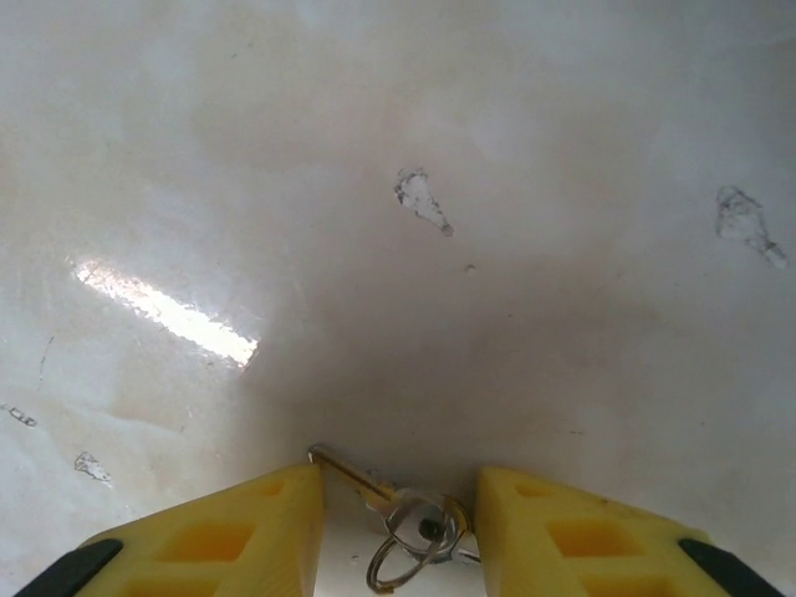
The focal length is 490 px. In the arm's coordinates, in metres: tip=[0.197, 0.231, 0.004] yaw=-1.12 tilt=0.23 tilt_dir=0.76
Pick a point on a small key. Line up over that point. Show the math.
Small key: at (367, 484)
Where the gripper would land: (401, 488)
Error right in the picture ≈ -0.007 m
Error up in the picture ≈ 0.001 m
Picture right, in the arm's axes = (cos(yaw), sin(yaw)) = (cos(-1.12), sin(-1.12)) = (0.436, -0.900)
Picture up, in the arm's axes = (-sin(yaw), cos(yaw)) = (0.900, 0.436)
Move = error right · picture right + error up · picture up = -0.007 · (0.436, -0.900) + 0.001 · (0.900, 0.436) = (-0.002, 0.007) m
Goal = tip + move = (0.197, 0.231) + (-0.002, 0.007) = (0.195, 0.238) m
Length of the move = √((-0.002)² + 0.007²) = 0.007 m
Already lined up (within 0.02 m)? 0.007 < 0.02, so yes
